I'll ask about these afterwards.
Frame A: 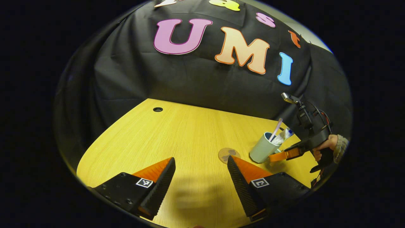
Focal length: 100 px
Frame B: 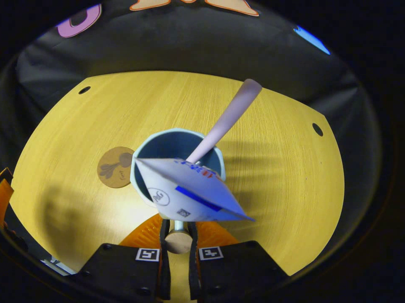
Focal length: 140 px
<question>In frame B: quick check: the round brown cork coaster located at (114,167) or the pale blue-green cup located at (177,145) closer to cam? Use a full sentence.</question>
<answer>Comparing the round brown cork coaster located at (114,167) with the pale blue-green cup located at (177,145), the nearer to the camera is the pale blue-green cup.</answer>
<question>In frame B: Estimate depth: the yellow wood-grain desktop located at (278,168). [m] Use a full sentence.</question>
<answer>Looking through the camera, the yellow wood-grain desktop located at (278,168) is about 0.233m away.</answer>
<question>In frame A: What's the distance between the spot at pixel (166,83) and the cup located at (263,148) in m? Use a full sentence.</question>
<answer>The 3D distance between the spot at pixel (166,83) and the cup located at (263,148) comes to 0.571m.</answer>
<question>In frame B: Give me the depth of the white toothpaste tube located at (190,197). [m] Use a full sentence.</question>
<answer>Looking through the camera, the white toothpaste tube located at (190,197) is about 0.061m away.</answer>
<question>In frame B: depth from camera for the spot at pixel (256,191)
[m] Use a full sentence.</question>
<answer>The spot at pixel (256,191) lies at roughly 0.204m from the camera.</answer>
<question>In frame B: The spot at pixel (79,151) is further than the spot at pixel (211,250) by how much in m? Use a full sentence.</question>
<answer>Seen from the camera, the spot at pixel (79,151) lies further off than the spot at pixel (211,250) by about 0.130m.</answer>
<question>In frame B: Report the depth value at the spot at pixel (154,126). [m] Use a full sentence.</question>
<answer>The depth at the spot at pixel (154,126) is 0.246m.</answer>
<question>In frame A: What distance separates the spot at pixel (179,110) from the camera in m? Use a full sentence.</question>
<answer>The depth at the spot at pixel (179,110) is 0.522m.</answer>
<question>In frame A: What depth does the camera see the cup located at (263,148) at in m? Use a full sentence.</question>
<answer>The cup located at (263,148) appears at a camera distance of 0.272m.</answer>
